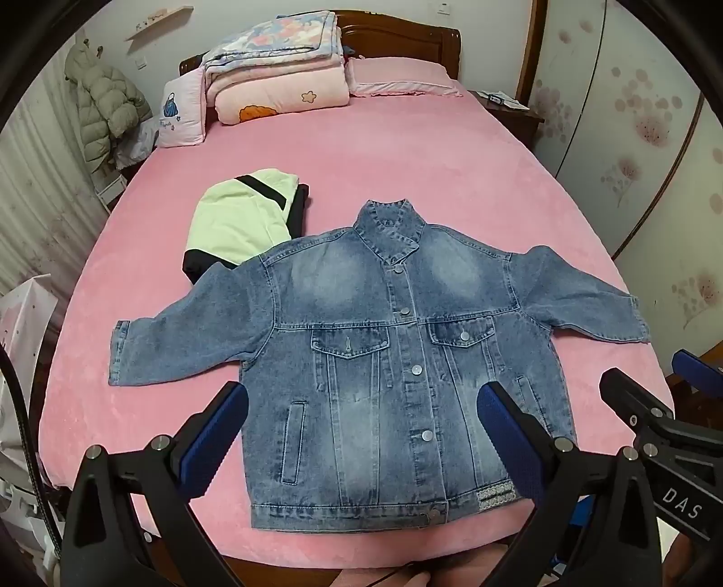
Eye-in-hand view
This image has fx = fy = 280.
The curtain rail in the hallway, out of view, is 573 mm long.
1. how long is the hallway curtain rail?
573 mm
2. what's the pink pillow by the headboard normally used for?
resting your head while sleeping
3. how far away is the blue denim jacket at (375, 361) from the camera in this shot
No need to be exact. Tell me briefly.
Its depth is about 44 centimeters.
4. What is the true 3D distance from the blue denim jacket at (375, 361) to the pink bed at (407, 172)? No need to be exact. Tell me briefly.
~57 centimeters
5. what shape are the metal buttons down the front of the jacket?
The buttons are round.
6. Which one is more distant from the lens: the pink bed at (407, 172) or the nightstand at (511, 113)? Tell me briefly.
The more distant is the nightstand.
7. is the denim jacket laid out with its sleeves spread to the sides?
Yes, both sleeves are spread out to the sides.
